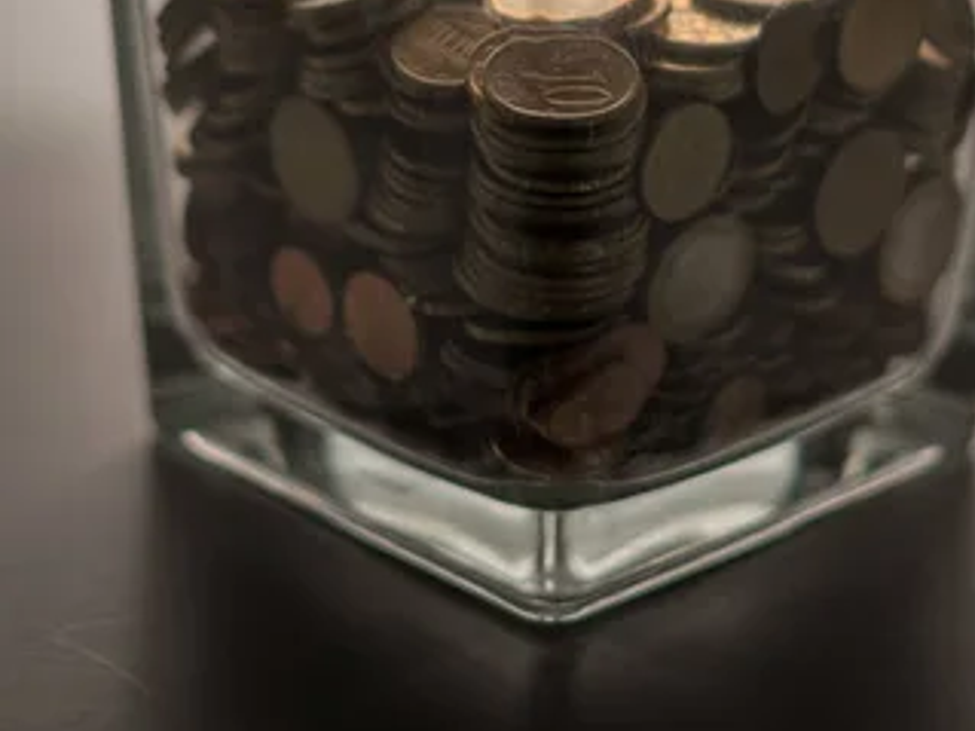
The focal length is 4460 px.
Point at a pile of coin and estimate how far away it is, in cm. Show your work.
Location: (570, 166)
Endpoints: (178, 160), (955, 178)
Apparent span = √((955 - 178)² + (178 - 160)²) = 777 px
Real span ≈ 9.8 cm
Depth = focal length × real span / apparent span = 4460 × 9.8 / 777 = 56.3 cm
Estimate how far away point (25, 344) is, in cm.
64.8
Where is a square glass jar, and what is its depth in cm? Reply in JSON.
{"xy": [570, 117], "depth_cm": 53.6}
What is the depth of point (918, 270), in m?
0.596
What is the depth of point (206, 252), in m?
0.594
